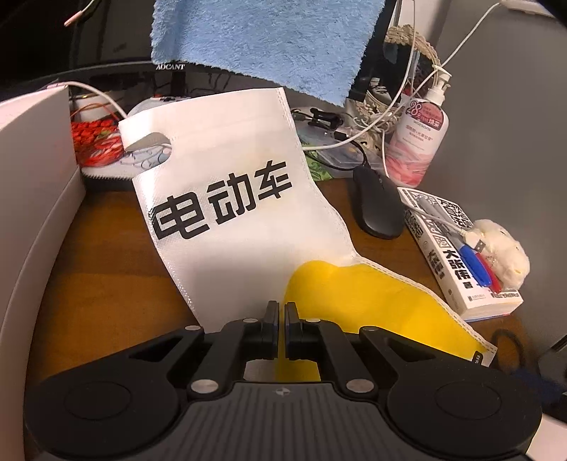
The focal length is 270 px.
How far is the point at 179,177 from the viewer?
13.7 centimetres

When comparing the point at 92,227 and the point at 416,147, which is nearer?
the point at 92,227

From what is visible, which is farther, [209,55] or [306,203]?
[209,55]

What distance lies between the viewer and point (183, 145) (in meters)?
0.14

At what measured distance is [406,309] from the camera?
16.6 centimetres

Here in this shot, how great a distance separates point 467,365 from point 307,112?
435 mm

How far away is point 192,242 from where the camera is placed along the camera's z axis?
5.67 inches

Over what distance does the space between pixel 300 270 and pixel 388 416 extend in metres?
0.14

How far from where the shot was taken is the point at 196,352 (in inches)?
3.18

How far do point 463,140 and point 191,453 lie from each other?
0.48 m

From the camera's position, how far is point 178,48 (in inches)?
10.05

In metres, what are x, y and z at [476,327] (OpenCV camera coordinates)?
(0.194, 0.081, 0.203)

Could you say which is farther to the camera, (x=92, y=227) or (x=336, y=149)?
(x=336, y=149)

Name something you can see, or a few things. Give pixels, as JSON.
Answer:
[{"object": "shopping bag", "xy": [227, 199]}]

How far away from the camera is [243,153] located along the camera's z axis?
0.16 m

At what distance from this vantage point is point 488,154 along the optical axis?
285mm

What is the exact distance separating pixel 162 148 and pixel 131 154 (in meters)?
0.03

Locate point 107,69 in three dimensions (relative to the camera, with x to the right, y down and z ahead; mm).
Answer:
(-250, -252, 246)
